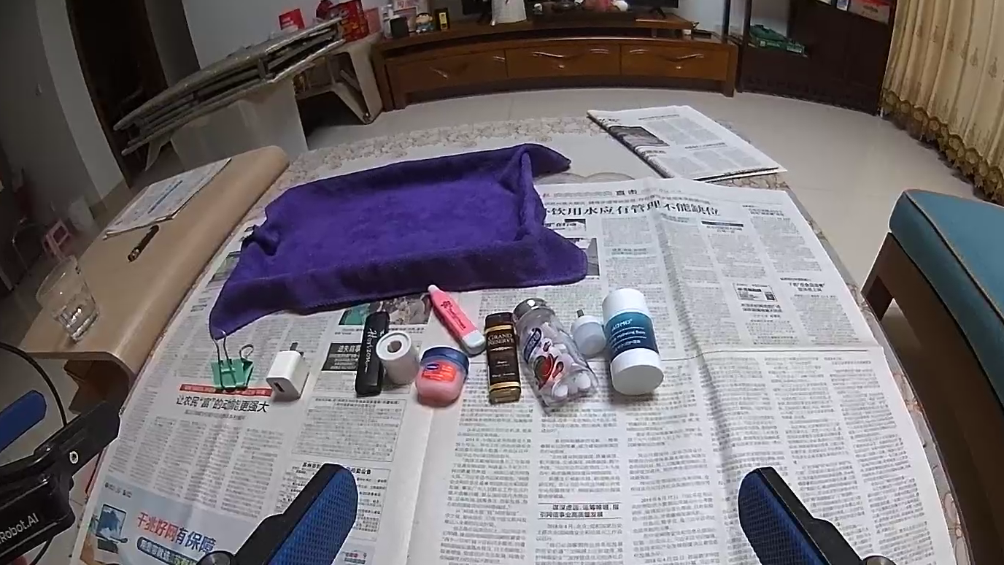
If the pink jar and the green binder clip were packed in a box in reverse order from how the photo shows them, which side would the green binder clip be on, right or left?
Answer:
right
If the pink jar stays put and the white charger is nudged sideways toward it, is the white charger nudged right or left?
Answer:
right
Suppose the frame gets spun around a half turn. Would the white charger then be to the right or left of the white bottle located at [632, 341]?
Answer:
right
